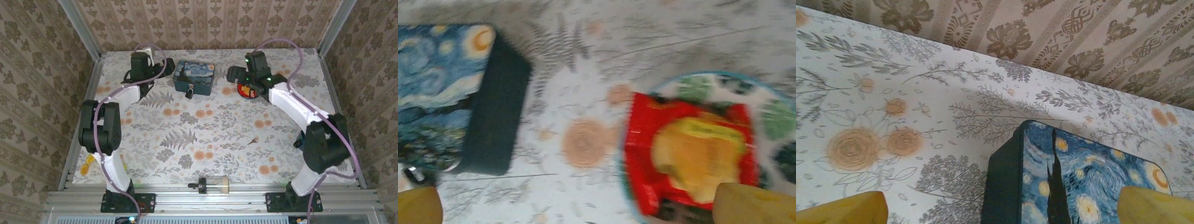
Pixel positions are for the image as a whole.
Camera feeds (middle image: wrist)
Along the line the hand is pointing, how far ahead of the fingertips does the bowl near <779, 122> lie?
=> 9.4 cm
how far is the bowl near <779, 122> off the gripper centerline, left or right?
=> 13.6 cm to the right
